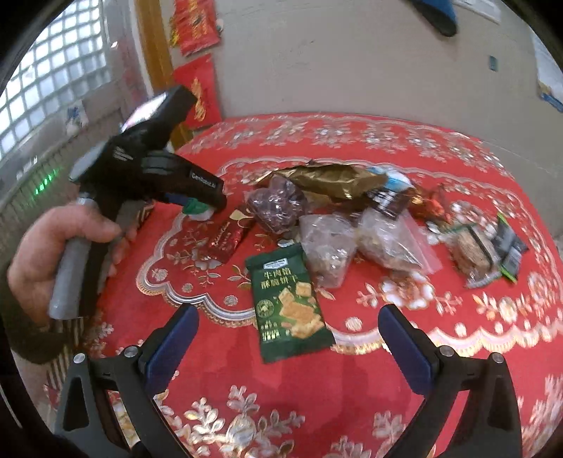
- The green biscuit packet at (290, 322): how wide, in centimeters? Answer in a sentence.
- The width of the green biscuit packet at (290, 322) is 4.8 cm.
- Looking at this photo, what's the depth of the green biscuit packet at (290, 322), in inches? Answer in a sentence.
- The z-distance from the camera to the green biscuit packet at (290, 322) is 5.9 in.
